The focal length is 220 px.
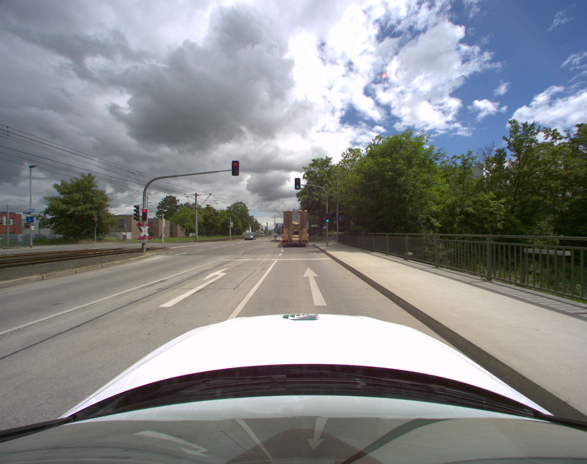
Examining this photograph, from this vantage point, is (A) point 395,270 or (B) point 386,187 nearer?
(A) point 395,270

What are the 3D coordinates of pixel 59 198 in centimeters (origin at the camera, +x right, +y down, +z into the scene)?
(-2987, -399, 2759)

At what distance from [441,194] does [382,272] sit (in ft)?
55.8

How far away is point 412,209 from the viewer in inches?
677

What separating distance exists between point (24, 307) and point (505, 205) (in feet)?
84.4

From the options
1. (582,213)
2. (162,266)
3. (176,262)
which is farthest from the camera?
(582,213)

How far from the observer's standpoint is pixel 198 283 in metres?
6.79

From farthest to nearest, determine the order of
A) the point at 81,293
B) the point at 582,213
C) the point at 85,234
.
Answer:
the point at 85,234, the point at 582,213, the point at 81,293

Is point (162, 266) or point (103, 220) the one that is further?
point (103, 220)

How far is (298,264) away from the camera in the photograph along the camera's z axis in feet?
33.4

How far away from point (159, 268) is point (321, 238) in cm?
2579

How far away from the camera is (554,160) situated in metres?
17.0

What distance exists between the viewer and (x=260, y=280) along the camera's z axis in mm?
6964

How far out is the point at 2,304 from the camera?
5.01 meters

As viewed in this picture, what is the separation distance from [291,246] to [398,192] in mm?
11532

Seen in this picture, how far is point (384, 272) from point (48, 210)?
4138 centimetres

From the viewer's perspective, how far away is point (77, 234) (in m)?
29.4

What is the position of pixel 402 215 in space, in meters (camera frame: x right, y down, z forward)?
(7.58, -1.07, 15.80)

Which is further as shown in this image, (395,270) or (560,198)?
(560,198)

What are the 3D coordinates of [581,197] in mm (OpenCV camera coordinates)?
(22461, -2581, 17356)

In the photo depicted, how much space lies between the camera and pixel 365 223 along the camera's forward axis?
2012 centimetres

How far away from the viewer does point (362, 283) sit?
6389 millimetres

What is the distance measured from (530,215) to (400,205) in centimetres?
1274
